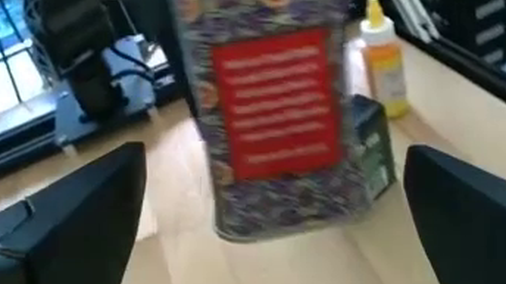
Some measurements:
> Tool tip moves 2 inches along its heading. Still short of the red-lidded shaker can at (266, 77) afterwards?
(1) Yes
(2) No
2
